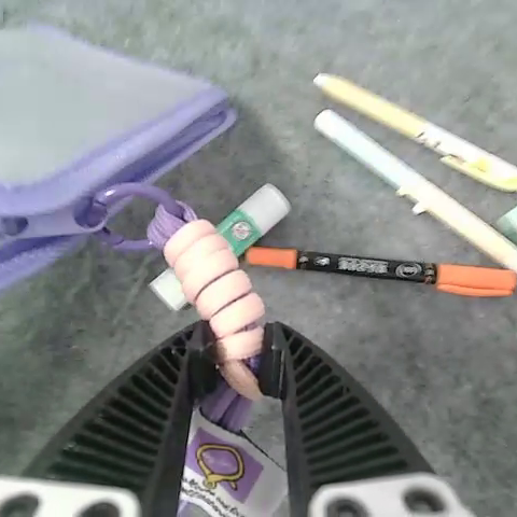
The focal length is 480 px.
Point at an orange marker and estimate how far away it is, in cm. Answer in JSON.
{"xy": [466, 280], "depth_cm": 25.1}
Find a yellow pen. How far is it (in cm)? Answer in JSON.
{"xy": [463, 156], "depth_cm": 27.3}
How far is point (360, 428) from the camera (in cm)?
9.2
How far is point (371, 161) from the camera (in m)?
0.272
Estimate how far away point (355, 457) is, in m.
0.084
